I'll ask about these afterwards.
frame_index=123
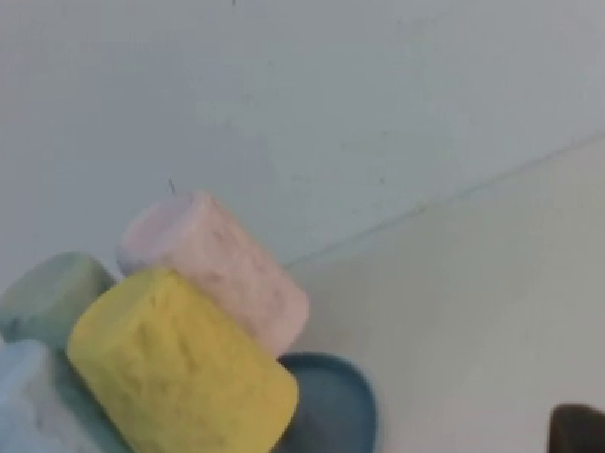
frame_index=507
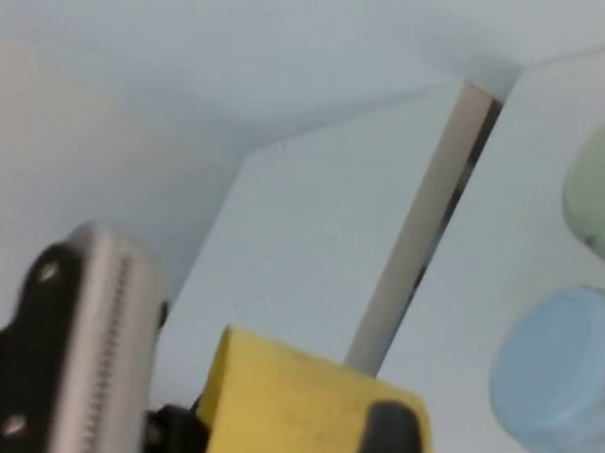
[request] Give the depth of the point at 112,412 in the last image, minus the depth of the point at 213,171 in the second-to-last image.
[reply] -393 millimeters
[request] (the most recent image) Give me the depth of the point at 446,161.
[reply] around 804 millimeters
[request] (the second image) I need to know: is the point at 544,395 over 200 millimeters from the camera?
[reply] yes
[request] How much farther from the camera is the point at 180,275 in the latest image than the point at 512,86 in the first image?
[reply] 707 millimeters
